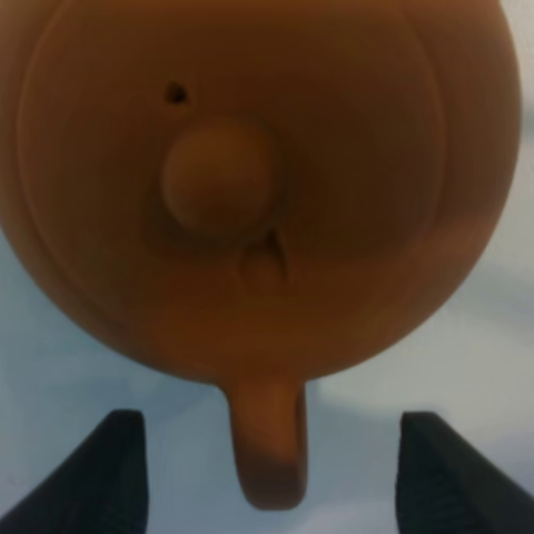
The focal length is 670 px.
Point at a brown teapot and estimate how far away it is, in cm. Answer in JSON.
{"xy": [231, 168], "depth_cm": 8.6}
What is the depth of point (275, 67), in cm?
8.6
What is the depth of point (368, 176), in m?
0.091
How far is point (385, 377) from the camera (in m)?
0.168
